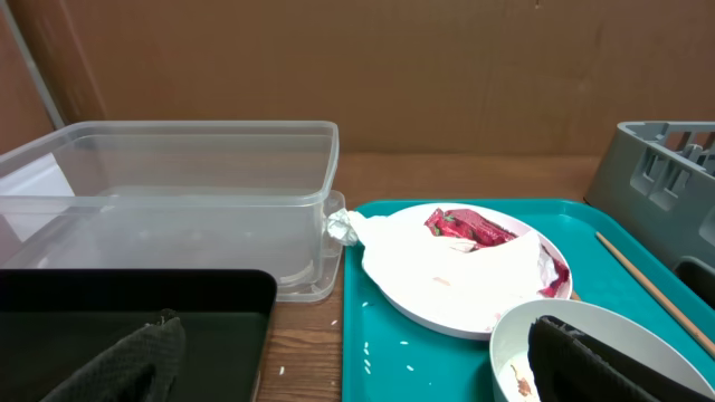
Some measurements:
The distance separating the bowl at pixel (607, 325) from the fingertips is 23.2 centimetres.
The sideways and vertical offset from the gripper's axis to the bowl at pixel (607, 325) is 17.0 centimetres to the right and 11.2 centimetres down.
